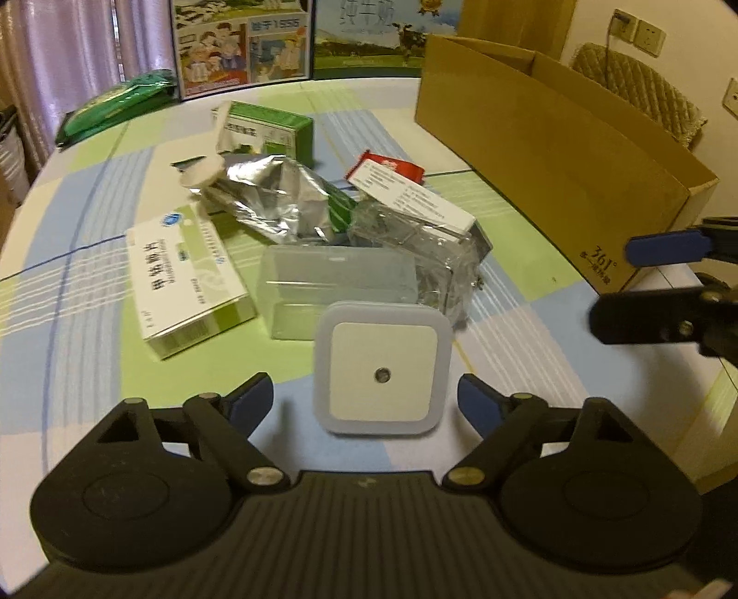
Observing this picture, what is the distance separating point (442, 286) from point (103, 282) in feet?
0.85

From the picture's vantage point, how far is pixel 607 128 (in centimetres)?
19.2

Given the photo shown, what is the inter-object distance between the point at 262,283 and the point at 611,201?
262mm

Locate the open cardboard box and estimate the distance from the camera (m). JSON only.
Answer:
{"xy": [553, 152], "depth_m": 0.252}

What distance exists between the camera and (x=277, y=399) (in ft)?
0.60

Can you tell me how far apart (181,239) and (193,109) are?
326 mm

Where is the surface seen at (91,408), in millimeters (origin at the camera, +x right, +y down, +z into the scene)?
(-177, 72, 160)

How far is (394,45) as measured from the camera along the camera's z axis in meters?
0.49

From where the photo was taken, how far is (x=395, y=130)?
39.9cm

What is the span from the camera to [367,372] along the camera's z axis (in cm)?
15.8

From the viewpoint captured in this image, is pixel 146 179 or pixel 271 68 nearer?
pixel 146 179

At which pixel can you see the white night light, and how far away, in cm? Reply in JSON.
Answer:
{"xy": [382, 368], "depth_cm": 15.9}

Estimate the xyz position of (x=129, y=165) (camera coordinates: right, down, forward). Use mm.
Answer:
(-285, -158, 319)

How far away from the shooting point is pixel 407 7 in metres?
0.43

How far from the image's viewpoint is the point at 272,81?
0.47 metres

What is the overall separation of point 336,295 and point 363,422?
0.221 ft

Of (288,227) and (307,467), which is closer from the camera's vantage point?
(307,467)

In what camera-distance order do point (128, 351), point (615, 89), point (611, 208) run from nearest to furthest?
point (128, 351)
point (611, 208)
point (615, 89)

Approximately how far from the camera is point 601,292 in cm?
25.6
